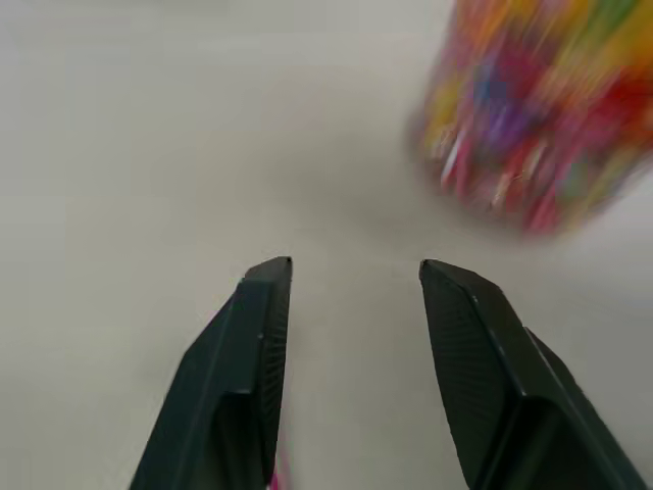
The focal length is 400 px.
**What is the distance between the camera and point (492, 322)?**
Approximately 0.067 metres

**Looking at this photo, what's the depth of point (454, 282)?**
Approximately 0.079 metres

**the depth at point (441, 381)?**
Approximately 0.084 metres

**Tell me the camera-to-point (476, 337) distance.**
Approximately 0.067 metres

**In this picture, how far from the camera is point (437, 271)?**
Approximately 0.087 metres

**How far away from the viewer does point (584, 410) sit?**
Approximately 0.059 metres

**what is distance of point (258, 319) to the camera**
Approximately 0.067 metres

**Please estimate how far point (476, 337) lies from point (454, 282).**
Approximately 0.014 metres

